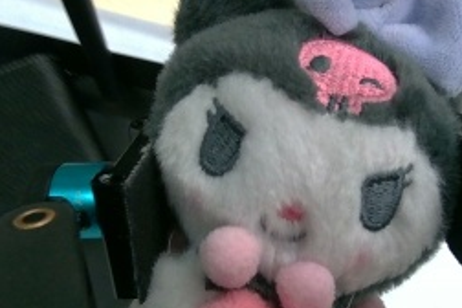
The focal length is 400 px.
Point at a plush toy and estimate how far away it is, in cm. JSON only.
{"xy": [318, 87], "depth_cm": 8.0}
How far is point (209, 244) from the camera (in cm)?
7.5
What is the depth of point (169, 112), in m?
0.086
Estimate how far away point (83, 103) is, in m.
0.229
